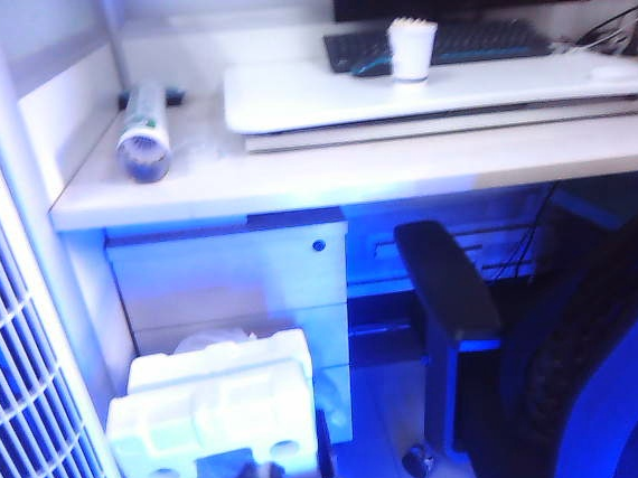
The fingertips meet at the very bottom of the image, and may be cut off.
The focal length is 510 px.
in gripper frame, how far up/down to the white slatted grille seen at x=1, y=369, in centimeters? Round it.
15 cm down

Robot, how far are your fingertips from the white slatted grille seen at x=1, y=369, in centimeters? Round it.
approx 33 cm

